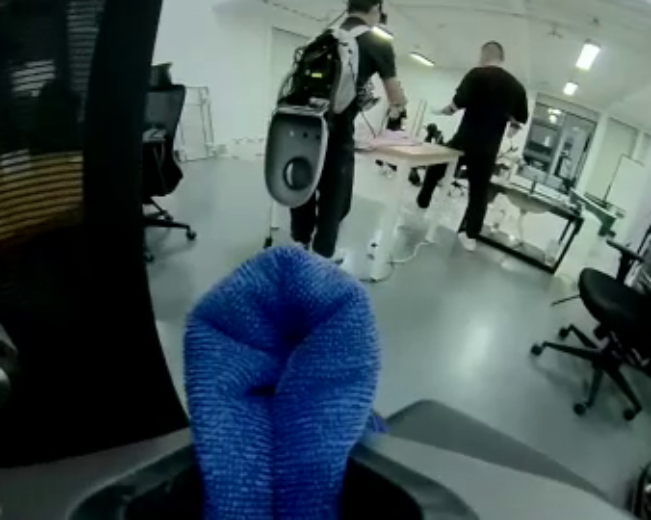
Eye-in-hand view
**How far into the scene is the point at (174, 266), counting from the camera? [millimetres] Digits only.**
1587

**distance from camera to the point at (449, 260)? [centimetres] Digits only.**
221.9

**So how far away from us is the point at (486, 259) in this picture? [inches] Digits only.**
92.7

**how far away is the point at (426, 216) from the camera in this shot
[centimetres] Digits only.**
306.4

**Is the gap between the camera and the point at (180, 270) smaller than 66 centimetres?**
no

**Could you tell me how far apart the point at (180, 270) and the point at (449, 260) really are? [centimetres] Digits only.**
193.0

